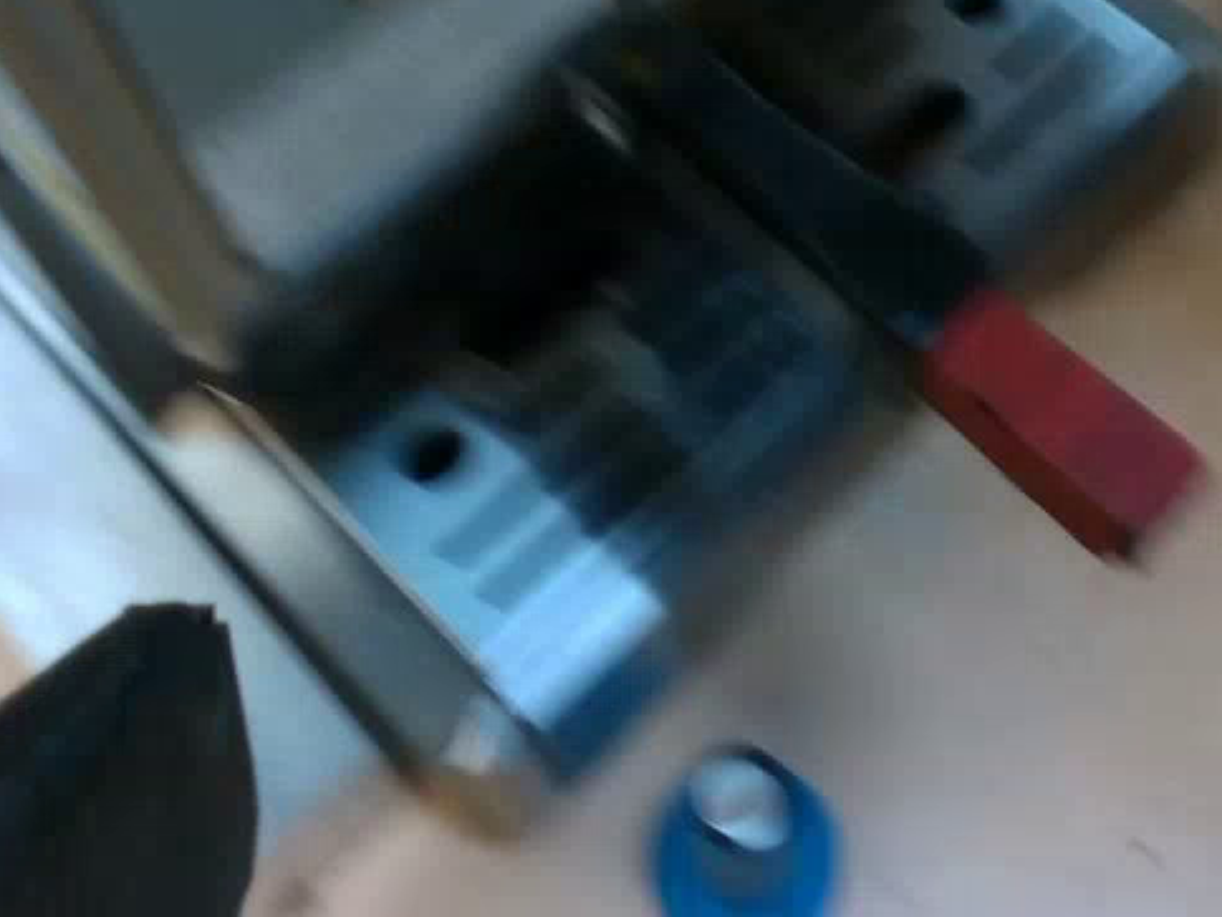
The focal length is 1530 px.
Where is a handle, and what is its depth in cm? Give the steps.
Position in the image: (1051, 423)
Edges: (943, 332), (1166, 518)
Size in the image = sqrt((1166 - 943)^2 + (518 - 332)^2) = 290 px
Real size: about 4.8 cm
Depth = focal length * real size / size in the image = 1530 * 4.8 / 290 = 25.3 cm
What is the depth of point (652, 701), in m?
0.424
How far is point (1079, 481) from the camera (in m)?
0.251
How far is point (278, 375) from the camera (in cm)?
41.8
